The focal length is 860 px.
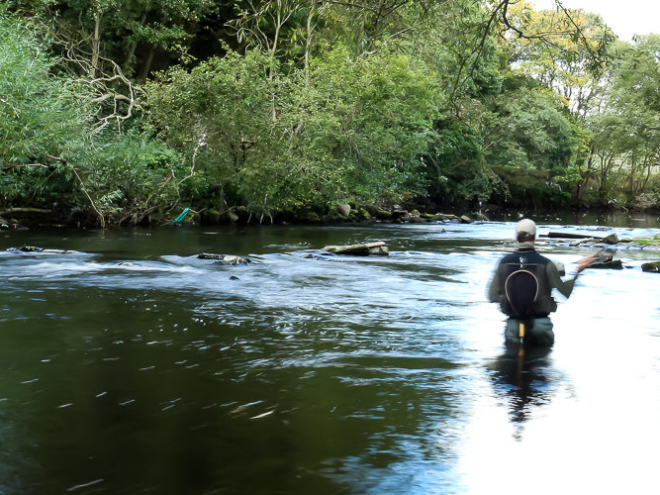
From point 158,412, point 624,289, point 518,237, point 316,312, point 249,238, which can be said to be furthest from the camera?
point 249,238

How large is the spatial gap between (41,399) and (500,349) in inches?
198

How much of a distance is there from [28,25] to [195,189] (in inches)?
343

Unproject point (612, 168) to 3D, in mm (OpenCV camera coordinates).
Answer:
(24320, -6807, 76721)

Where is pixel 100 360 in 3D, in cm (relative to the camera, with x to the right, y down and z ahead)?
(-225, 111, 835)

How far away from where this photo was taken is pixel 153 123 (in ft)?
111

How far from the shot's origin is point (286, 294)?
13993 mm

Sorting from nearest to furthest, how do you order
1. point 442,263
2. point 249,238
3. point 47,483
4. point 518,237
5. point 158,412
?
1. point 47,483
2. point 158,412
3. point 518,237
4. point 442,263
5. point 249,238

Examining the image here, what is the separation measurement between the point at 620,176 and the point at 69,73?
53827mm

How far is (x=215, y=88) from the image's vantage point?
31500 millimetres

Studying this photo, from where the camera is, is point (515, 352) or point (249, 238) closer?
point (515, 352)

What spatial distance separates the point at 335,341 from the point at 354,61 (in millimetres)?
29371

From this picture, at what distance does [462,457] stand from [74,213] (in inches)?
1124

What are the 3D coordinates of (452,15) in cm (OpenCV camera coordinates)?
(133, -252, 952)

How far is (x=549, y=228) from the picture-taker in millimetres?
37947

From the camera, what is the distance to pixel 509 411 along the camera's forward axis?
6.96m

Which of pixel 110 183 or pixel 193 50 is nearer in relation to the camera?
pixel 110 183

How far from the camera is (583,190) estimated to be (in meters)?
67.8

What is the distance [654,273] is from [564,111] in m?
53.5

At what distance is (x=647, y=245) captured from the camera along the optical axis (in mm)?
26273

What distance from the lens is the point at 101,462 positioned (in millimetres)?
5223

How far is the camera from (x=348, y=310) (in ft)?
40.8

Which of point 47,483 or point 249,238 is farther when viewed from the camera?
point 249,238
